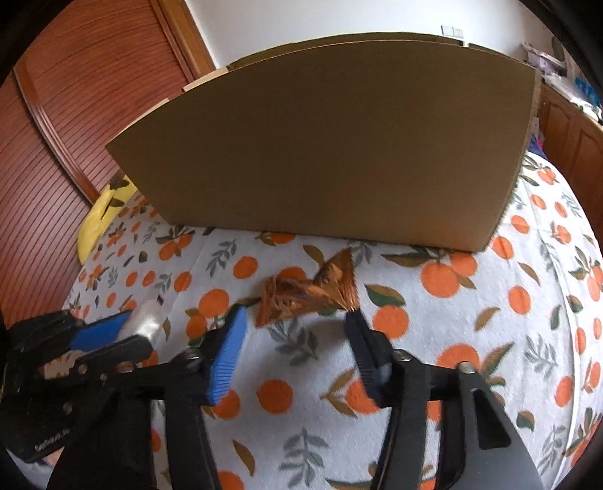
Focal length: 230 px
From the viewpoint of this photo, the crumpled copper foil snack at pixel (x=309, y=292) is 12 centimeters away.
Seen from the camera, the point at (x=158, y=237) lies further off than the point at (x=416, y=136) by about 15 centimeters.
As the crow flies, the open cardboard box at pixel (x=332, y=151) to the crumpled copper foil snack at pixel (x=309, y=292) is 7 centimeters.
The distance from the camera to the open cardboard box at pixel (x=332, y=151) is 10 centimeters.
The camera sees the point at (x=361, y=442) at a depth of 8 centimeters.
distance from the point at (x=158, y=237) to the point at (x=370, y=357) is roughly 25 centimeters
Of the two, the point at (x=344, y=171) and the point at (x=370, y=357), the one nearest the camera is the point at (x=370, y=357).
